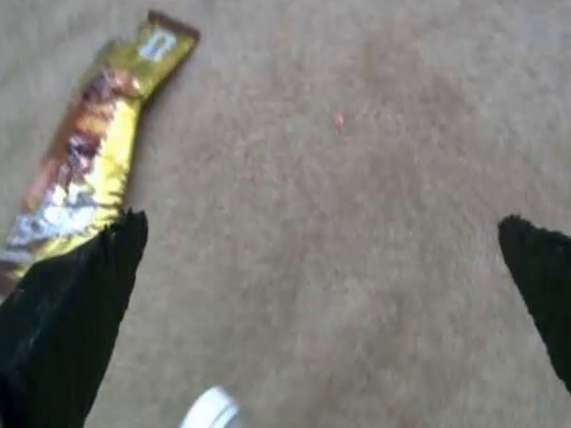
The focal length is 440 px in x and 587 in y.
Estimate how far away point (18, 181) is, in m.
0.31
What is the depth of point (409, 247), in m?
0.29
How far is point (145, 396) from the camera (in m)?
0.25
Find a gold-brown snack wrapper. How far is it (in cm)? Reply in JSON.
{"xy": [93, 156], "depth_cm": 29.8}
